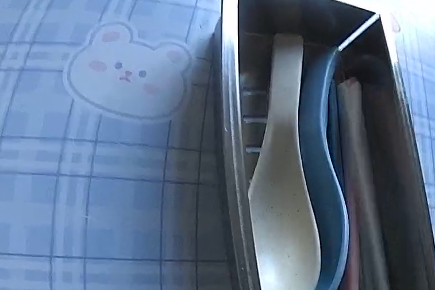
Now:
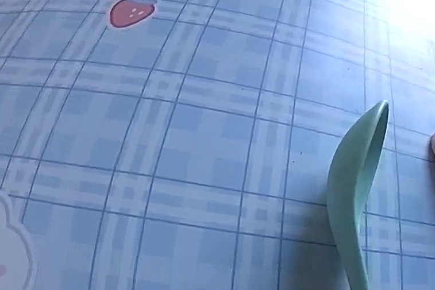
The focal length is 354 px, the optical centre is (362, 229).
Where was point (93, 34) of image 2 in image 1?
out of view
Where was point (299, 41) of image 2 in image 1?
out of view
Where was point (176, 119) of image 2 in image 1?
out of view
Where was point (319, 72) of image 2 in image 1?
out of view
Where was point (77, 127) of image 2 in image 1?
out of view
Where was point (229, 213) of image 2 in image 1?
out of view
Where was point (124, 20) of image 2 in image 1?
out of view
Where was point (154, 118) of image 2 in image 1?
out of view
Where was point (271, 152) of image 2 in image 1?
out of view
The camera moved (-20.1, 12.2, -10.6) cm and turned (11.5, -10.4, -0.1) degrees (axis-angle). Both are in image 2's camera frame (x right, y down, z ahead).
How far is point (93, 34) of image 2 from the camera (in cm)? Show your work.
Match in image 1: out of view, so can't triangulate
Estimated depth: about 11.1 cm
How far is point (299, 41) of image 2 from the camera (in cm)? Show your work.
Match in image 1: out of view, so can't triangulate
Estimated depth: about 16.2 cm
